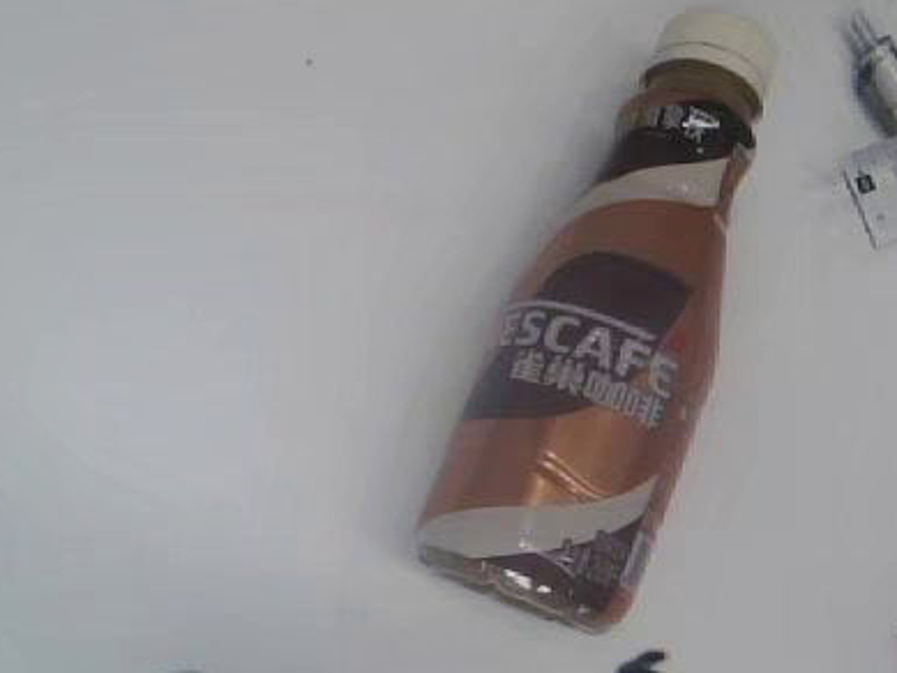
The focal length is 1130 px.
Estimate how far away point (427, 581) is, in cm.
31.7
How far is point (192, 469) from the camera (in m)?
0.314
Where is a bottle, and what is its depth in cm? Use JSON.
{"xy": [602, 392], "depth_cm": 26.8}
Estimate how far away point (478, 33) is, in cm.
33.5
